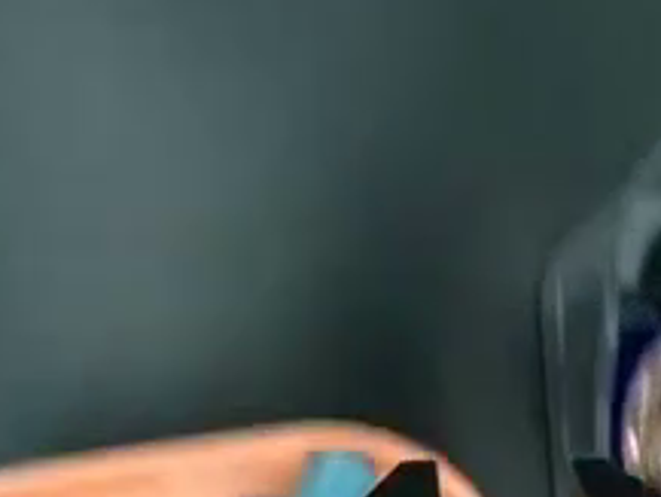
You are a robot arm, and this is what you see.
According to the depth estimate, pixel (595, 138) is 10.6 inches from the camera.
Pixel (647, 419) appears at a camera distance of 9.3 inches.
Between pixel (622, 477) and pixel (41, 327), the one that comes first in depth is pixel (622, 477).
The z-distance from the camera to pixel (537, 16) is 10.7 inches.
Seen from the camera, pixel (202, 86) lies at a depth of 10.7 inches.
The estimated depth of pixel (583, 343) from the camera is 10.5 inches.
